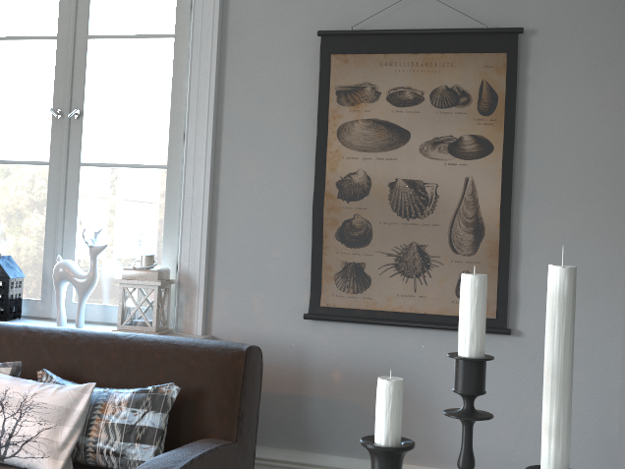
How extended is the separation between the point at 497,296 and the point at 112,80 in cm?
186

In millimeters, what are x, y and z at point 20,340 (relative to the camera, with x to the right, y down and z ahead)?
(-1038, 376, 3109)

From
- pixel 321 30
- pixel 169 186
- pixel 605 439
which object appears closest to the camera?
pixel 605 439

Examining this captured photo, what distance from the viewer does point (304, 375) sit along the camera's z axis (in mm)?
3452

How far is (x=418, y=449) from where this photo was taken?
3328mm

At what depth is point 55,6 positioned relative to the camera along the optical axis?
150 inches

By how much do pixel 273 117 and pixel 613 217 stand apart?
136 cm

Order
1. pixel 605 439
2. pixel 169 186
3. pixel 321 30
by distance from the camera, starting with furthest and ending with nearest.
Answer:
pixel 169 186, pixel 321 30, pixel 605 439

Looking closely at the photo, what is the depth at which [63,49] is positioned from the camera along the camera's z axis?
12.5ft

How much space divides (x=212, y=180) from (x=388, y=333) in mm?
943

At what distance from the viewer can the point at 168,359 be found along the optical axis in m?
2.95

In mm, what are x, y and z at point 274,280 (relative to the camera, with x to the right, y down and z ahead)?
(-151, 183, 3488)

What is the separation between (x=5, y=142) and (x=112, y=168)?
1.80ft

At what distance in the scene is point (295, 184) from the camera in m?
3.47

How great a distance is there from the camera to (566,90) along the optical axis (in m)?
3.20

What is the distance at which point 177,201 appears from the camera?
144 inches

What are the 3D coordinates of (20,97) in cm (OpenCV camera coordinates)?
(-130, -61, 386)

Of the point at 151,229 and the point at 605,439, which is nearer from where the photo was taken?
the point at 605,439

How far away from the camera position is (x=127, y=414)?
277cm

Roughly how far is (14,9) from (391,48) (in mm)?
1761

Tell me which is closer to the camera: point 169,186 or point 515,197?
point 515,197

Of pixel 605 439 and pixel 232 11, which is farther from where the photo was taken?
pixel 232 11

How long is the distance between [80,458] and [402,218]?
1.42 meters
